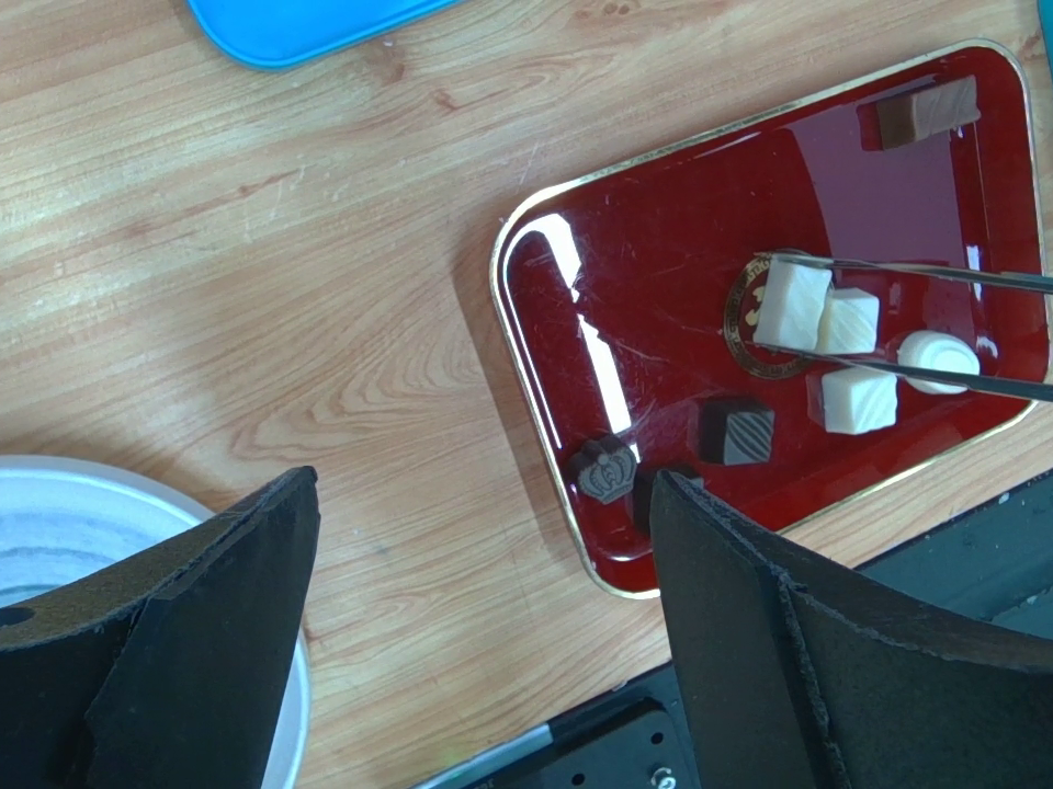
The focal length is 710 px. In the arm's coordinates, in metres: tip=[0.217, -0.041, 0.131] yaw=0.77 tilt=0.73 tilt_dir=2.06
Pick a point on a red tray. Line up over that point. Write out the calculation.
Red tray: at (665, 247)
Going straight down, the gripper lands at: (407, 393)
Error right in the image ≈ 0.102 m
Error up in the image ≈ 0.056 m
Image right, in the arm's axes = (cos(yaw), sin(yaw)) = (cos(0.77), sin(0.77)) = (0.718, 0.696)
Image up, in the arm's axes = (-sin(yaw), cos(yaw)) = (-0.696, 0.718)
Move = error right × image right + error up × image up = 0.102 × (0.718, 0.696) + 0.056 × (-0.696, 0.718) = (0.034, 0.111) m
Goal = tip + move = (0.217, -0.041) + (0.034, 0.111) = (0.251, 0.070) m
Length of the move = √(0.034² + 0.111²) = 0.116 m
Lined up already (within 0.02 m)? 0.116 ≥ 0.02, so no
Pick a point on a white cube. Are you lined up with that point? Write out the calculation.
White cube: at (792, 305)
Going straight down, the gripper lands at: (407, 393)
Error right in the image ≈ 0.154 m
Error up in the image ≈ 0.033 m
Image right, in the arm's axes = (cos(yaw), sin(yaw)) = (cos(0.77), sin(0.77)) = (0.718, 0.696)
Image up, in the arm's axes = (-sin(yaw), cos(yaw)) = (-0.696, 0.718)
Move = error right × image right + error up × image up = 0.154 × (0.718, 0.696) + 0.033 × (-0.696, 0.718) = (0.088, 0.131) m
Goal = tip + move = (0.217, -0.041) + (0.088, 0.131) = (0.305, 0.090) m
Length of the move = √(0.088² + 0.131²) = 0.158 m
Lined up (within 0.02 m)? 0.158 ≥ 0.02, so no
